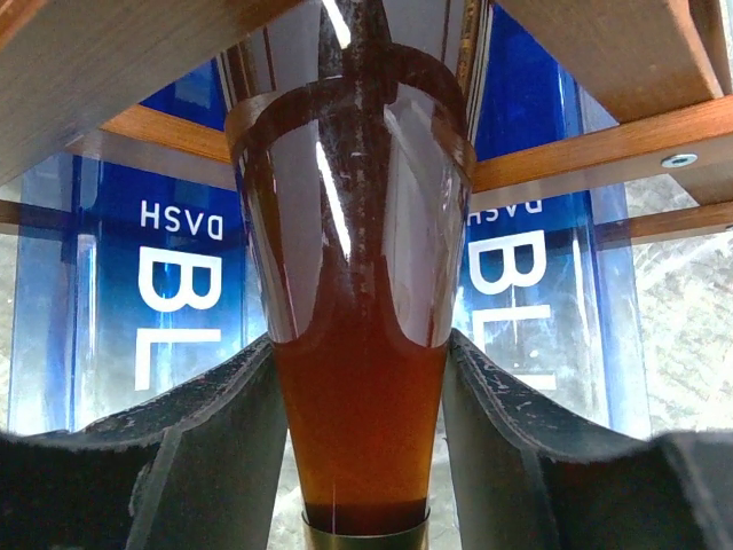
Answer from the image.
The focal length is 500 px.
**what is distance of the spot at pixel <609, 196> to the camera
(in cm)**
18.1 centimetres

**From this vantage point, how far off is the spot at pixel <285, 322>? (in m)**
0.112 metres

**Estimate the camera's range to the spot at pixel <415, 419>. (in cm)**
11.6 centimetres

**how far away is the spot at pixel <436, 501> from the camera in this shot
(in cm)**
24.6 centimetres

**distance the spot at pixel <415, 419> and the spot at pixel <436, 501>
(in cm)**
15.5 centimetres

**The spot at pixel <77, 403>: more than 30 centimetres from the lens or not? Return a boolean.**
false

